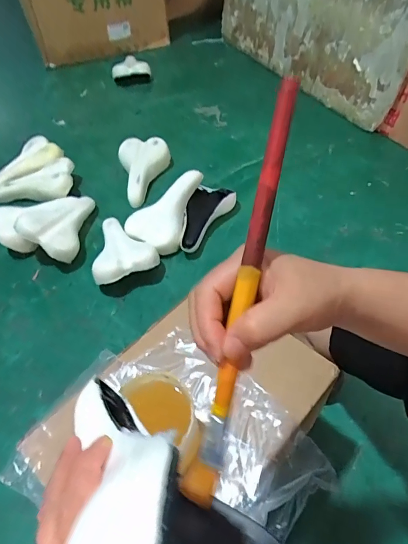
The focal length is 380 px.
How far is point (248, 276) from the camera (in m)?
0.24
